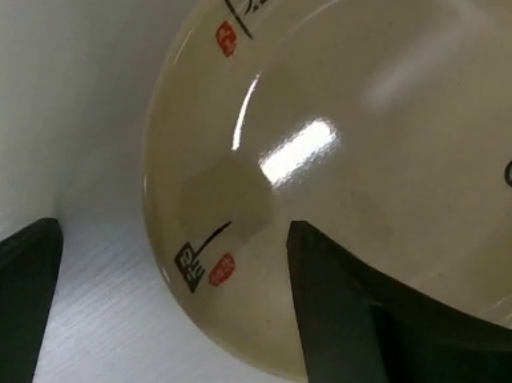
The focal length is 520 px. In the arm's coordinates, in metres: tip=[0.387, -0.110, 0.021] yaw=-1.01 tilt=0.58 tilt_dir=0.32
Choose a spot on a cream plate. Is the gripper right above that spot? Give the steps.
Cream plate: at (386, 76)
Spot straight below the gripper: (172, 233)
Error right in the image ≈ 0.063 m
Error up in the image ≈ 0.043 m
Image right, in the arm's axes = (cos(yaw), sin(yaw)) = (cos(-1.01), sin(-1.01)) = (0.532, -0.847)
Image up, in the arm's axes = (-sin(yaw), cos(yaw)) = (0.847, 0.532)
Move = error right × image right + error up × image up = 0.063 × (0.532, -0.847) + 0.043 × (0.847, 0.532) = (0.070, -0.030) m
Target = tip + move = (0.387, -0.110) + (0.070, -0.030) = (0.457, -0.140) m
Distance to move = √(0.070² + (-0.030)²) = 0.076 m
Lined up (within 0.02 m)? 0.076 ≥ 0.02, so no
